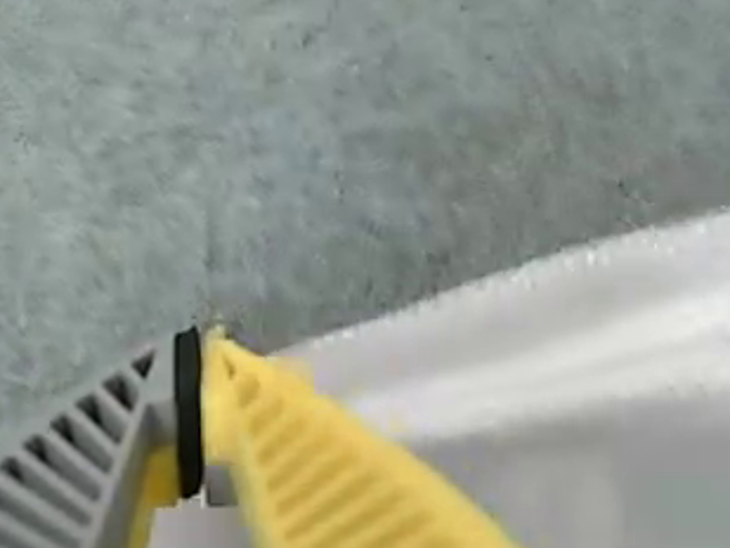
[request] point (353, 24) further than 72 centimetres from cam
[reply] no
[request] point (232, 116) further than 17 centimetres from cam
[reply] yes
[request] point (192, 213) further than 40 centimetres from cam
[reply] no
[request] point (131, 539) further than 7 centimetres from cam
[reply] yes
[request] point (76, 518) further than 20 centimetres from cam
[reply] no
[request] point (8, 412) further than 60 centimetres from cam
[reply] no
